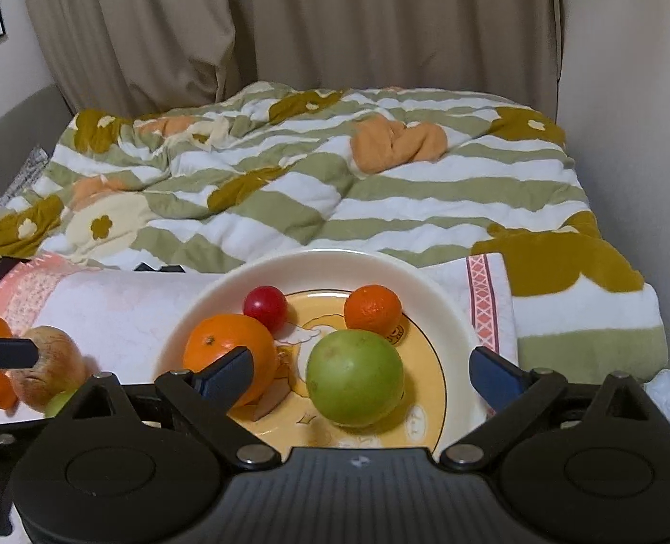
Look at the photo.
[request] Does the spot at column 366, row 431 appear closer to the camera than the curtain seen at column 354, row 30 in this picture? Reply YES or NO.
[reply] YES.
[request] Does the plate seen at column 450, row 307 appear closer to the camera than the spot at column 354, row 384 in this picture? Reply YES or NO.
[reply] NO.
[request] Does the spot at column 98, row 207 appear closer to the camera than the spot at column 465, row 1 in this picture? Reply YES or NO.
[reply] YES.
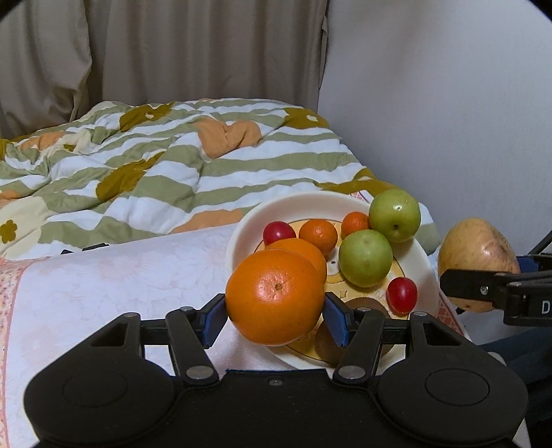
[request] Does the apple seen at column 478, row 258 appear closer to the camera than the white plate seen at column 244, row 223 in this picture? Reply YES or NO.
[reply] YES.
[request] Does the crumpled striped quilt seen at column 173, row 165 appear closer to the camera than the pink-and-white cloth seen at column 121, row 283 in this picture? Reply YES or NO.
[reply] NO.
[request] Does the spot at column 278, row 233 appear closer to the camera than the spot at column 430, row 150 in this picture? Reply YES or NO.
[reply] YES.
